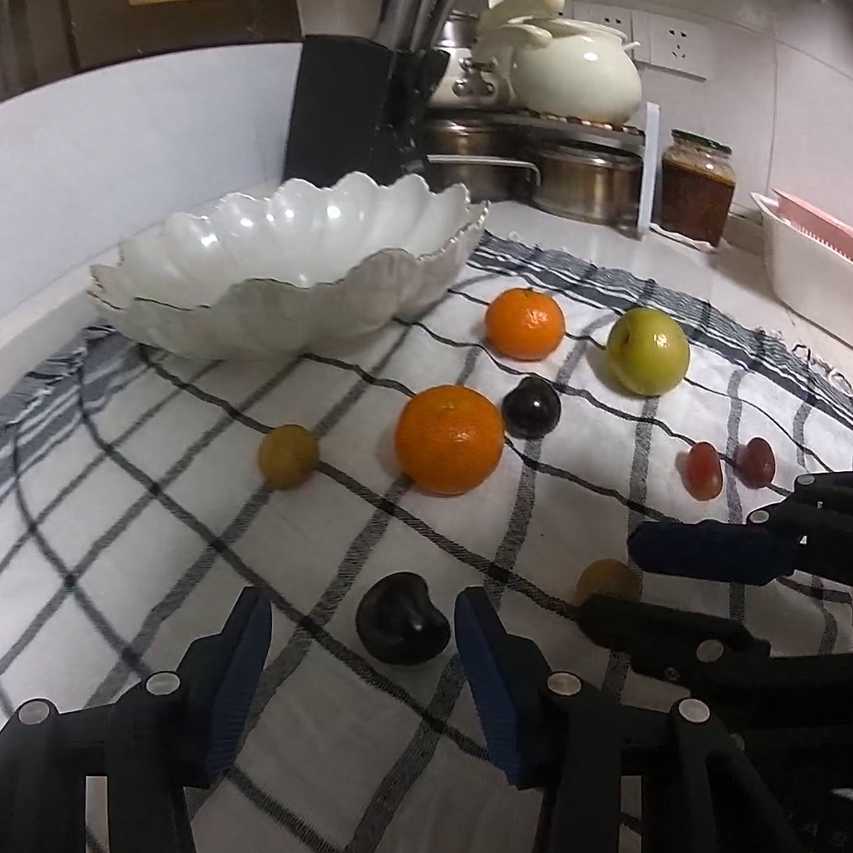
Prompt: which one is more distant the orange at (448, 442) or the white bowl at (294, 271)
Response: white bowl

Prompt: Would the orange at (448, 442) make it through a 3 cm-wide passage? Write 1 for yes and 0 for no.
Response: 0

